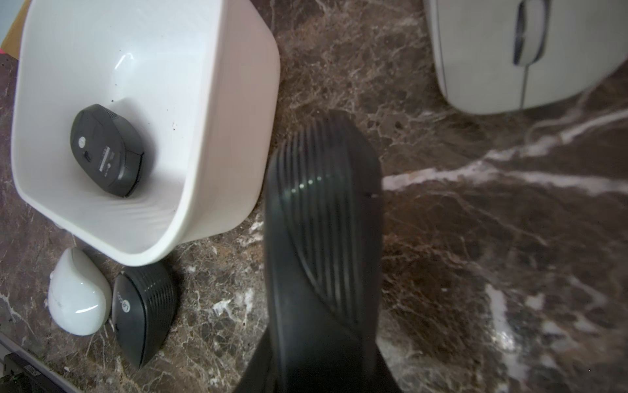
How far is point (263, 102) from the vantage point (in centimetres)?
12.9

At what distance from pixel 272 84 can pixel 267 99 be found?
1.1cm

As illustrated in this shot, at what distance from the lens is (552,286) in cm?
9.4

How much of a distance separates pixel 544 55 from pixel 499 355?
0.384ft

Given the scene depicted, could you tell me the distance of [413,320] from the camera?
116 mm

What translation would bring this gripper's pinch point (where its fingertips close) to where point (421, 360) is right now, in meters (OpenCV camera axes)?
(0.057, 0.029, 0.019)

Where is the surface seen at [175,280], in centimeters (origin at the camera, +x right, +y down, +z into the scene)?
(-12.2, 7.0, 19.8)

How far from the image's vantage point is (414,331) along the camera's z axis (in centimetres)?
11.6

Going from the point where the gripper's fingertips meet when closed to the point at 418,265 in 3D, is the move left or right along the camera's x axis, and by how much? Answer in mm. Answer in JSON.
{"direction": "right", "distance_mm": 56}

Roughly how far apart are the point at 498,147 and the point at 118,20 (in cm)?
30.8

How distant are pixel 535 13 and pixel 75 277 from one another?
0.384 metres

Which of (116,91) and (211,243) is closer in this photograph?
(211,243)

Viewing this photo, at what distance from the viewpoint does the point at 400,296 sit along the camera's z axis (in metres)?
0.119

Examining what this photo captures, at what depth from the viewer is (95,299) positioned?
0.741 feet

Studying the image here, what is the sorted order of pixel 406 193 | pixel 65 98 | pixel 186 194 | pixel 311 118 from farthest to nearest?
pixel 65 98
pixel 311 118
pixel 406 193
pixel 186 194

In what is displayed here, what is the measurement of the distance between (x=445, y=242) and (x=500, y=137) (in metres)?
0.052

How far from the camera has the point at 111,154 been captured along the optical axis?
0.194 meters

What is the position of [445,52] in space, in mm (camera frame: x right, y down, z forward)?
(56, -56, 92)

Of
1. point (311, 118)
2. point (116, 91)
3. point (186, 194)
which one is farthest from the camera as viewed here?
point (116, 91)

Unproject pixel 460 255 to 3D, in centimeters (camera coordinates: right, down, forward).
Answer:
(7.3, 2.7, 10.8)

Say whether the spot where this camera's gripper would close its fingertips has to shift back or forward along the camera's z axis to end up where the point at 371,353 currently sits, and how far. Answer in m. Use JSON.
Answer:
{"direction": "back", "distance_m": 0.045}

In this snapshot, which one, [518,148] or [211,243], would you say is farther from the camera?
[211,243]

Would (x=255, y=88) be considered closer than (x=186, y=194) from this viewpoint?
No

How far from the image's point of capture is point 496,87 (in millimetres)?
87

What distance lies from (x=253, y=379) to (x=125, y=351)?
210mm

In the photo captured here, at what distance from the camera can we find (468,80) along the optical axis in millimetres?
91

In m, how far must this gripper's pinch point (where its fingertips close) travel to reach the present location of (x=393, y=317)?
0.052
